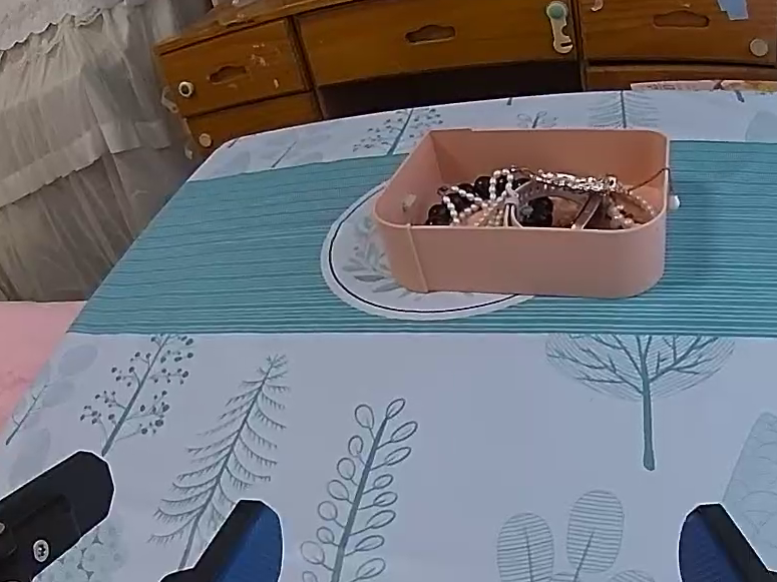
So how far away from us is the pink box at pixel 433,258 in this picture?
360mm
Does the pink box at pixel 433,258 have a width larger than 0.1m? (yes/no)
yes
